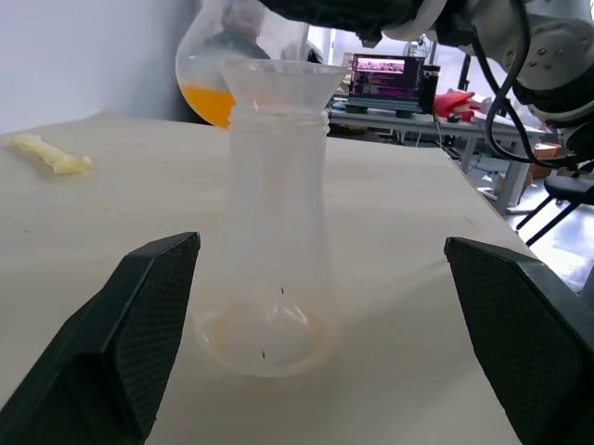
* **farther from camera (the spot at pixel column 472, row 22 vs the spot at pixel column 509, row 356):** the spot at pixel column 472, row 22
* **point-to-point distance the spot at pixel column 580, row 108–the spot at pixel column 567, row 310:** 0.311 metres
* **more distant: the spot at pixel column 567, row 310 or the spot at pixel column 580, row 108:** the spot at pixel column 580, row 108
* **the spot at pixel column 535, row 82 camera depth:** 0.284 metres
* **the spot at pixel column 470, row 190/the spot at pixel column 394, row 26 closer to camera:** the spot at pixel column 394, row 26
